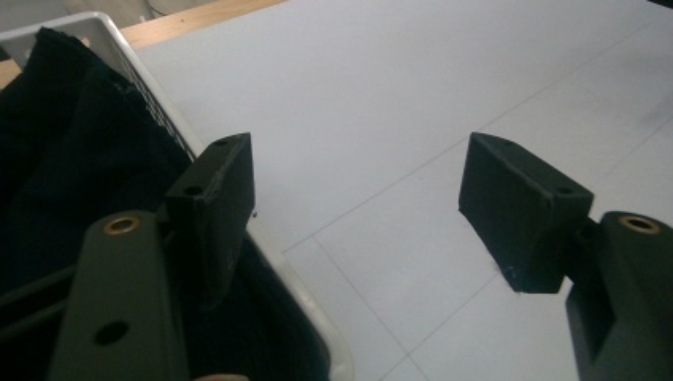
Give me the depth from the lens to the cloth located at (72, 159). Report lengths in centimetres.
~20.3 cm.
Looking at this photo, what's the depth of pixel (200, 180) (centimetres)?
~8.4 cm.
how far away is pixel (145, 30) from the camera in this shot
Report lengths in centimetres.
~43.1 cm.
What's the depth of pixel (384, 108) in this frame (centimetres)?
~31.2 cm.
